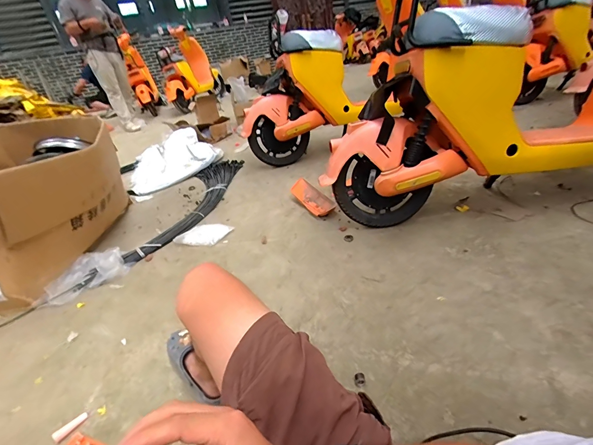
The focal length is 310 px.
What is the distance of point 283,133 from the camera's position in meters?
1.83

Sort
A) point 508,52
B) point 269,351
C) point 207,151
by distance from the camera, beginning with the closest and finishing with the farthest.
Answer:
point 269,351 → point 508,52 → point 207,151

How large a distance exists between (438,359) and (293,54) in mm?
1624

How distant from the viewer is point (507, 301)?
0.88 meters

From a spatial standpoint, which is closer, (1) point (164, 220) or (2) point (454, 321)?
(2) point (454, 321)

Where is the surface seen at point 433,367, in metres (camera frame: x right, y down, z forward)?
(0.322, 0.340, 0.732)

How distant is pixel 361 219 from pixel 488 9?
0.78 m

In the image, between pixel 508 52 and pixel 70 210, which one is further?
pixel 70 210

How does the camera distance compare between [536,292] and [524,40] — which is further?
[524,40]

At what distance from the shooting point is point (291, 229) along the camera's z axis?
1323mm

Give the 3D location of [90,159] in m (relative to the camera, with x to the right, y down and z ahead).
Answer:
(-0.779, -0.239, 1.181)

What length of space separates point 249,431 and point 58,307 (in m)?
1.15

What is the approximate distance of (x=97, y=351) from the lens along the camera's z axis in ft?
2.94

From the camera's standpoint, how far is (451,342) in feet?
2.54

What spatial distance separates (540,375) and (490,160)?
70.5 cm

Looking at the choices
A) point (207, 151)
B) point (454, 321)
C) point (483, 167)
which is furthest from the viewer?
point (207, 151)

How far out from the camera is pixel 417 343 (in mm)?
789

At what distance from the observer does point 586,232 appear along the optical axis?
42.44 inches

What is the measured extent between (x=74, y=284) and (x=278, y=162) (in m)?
1.25

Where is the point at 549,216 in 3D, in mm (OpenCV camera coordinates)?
(947, -22, 1169)

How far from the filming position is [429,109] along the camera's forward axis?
1016mm

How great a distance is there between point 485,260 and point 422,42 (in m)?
0.72

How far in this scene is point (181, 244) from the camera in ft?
4.33
